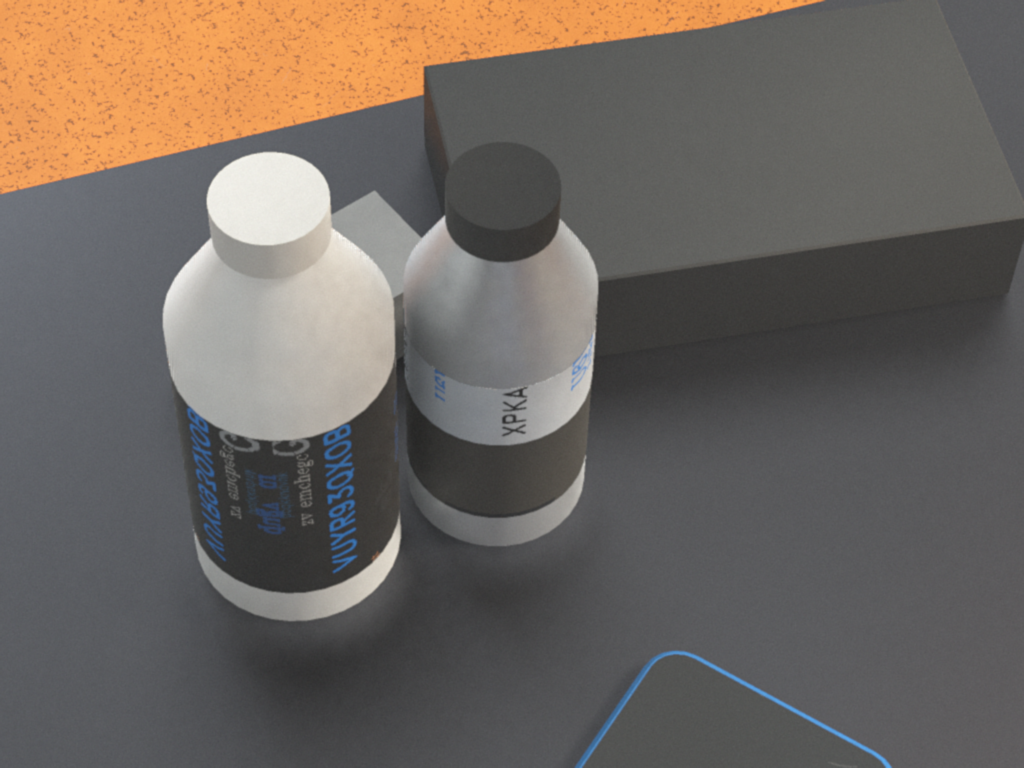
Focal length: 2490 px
Q: What's the distance from my viewpoint to the bottle at [498, 352]? Use cm. Format: JSON
A: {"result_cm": 65.4}
Q: Range to the box at [754, 168]? Use cm. Format: JSON
A: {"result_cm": 76.6}
Q: the camera and the spot at [794, 69] more than 100 centimeters apart? Format: JSON
A: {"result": false}
